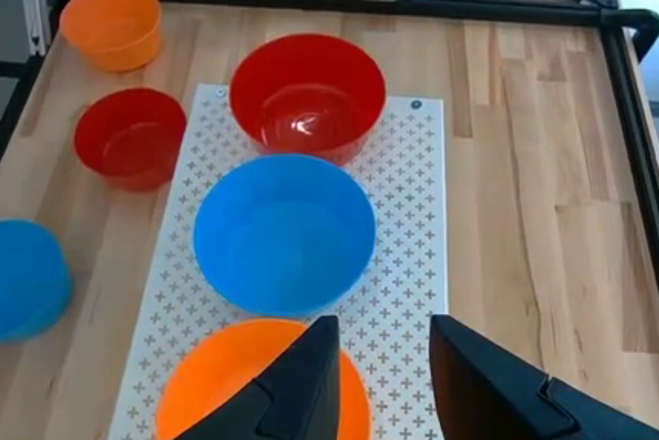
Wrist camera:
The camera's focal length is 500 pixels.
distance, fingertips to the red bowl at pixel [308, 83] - 14.3 inches
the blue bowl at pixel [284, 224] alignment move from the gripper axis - left by 2.3 inches, down by 2.0 inches
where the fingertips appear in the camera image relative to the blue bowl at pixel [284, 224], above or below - below
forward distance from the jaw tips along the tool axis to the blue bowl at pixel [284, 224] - 10.1 inches
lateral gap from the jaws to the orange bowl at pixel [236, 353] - left by 3.1 inches
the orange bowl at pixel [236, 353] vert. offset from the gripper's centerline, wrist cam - down by 4.1 inches
